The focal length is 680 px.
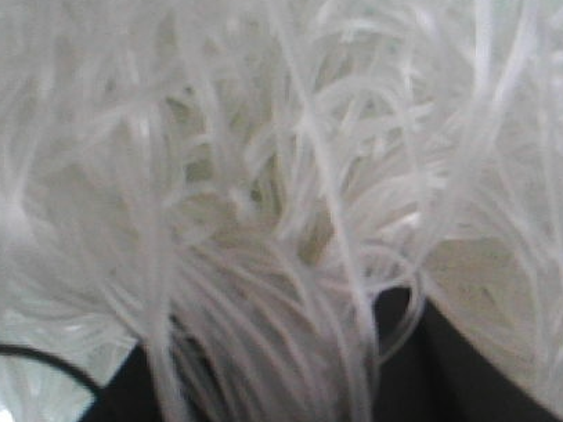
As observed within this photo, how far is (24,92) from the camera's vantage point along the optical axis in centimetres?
12.7

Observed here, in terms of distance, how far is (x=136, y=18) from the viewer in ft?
0.40

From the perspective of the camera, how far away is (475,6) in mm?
132

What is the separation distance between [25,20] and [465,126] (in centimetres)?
8.5

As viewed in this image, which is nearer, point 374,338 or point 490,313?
point 374,338

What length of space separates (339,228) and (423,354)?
0.080 feet

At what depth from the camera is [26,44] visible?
128mm

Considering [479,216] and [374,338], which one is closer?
[374,338]

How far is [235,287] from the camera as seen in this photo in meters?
0.10

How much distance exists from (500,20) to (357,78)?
1.51 inches

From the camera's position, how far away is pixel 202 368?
9.7cm

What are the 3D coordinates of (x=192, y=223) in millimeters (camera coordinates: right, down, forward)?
(-15, 2, 113)

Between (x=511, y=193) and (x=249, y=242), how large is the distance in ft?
0.18

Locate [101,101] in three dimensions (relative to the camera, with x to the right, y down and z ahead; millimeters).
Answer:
(-32, -20, 122)

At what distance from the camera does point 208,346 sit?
0.10 meters

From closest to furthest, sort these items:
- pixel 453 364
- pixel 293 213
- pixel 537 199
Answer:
pixel 453 364, pixel 293 213, pixel 537 199

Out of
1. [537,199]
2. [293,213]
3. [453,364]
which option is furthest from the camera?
[537,199]

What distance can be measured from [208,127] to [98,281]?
0.03 meters

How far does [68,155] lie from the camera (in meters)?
0.12

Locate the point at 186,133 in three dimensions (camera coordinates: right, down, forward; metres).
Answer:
(-0.017, -0.014, 0.119)

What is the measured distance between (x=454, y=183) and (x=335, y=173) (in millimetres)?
26

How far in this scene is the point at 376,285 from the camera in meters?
0.11

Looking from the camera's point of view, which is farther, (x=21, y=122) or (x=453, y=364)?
(x=21, y=122)
